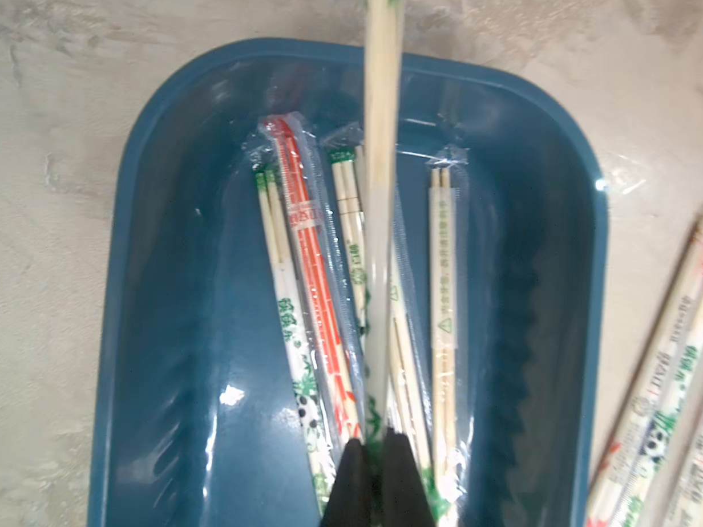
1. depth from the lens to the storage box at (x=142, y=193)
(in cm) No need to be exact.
13 centimeters or so.
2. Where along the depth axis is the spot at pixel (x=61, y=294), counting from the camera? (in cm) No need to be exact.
Somewhere near 19 centimeters.
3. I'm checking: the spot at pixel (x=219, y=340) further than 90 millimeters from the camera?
yes
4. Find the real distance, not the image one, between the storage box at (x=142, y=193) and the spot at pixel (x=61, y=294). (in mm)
Just about 94 millimeters.
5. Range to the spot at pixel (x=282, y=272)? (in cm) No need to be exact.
It's about 19 centimeters away.
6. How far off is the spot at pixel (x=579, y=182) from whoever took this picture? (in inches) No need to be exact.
Maybe 5 inches.
